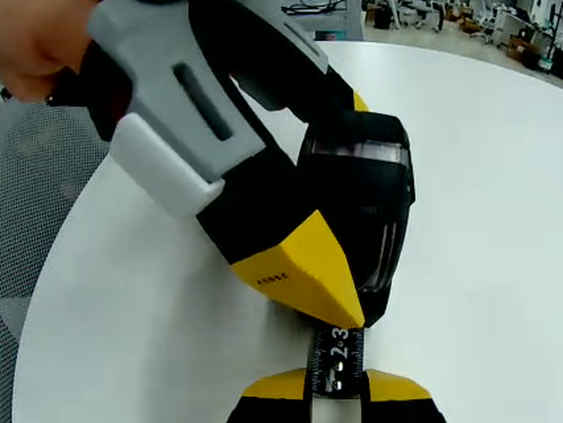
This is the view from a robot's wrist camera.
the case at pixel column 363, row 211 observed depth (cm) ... 9.1
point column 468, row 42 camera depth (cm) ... 293.7
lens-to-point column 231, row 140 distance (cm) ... 6.8
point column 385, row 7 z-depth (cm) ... 316.0
